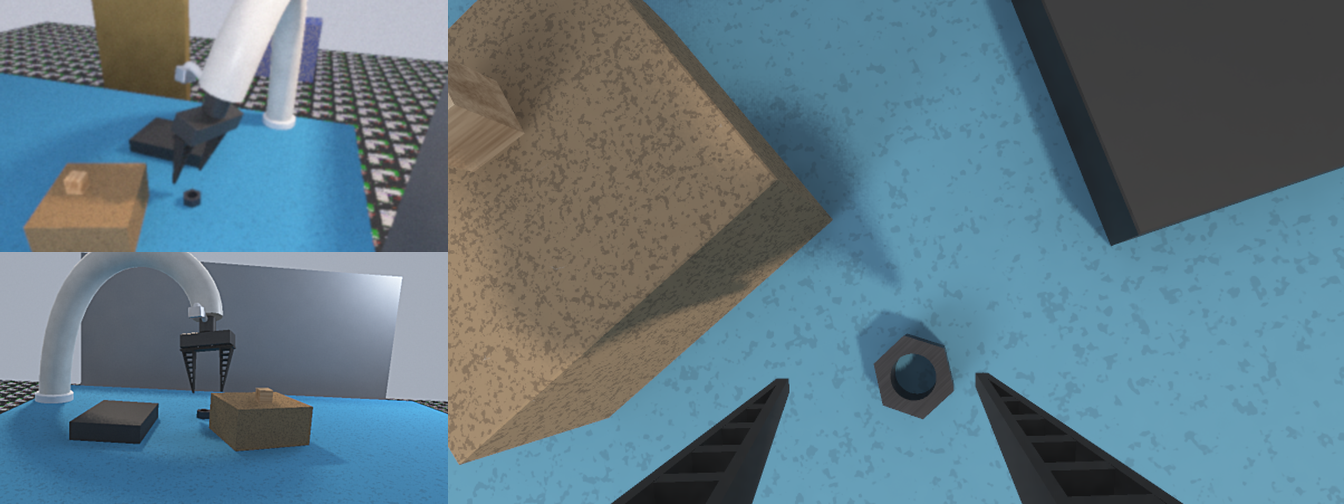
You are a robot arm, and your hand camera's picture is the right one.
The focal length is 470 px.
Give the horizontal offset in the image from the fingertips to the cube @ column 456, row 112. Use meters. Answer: 0.140 meters to the left
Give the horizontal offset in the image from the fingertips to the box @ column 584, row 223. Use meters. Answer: 0.108 meters to the left
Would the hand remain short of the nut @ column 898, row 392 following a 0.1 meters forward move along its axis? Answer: No
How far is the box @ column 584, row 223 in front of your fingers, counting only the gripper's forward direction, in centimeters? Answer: 1.8 centimeters
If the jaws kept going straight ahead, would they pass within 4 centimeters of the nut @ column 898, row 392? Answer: Yes
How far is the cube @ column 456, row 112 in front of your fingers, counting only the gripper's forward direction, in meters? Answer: 0.010 meters
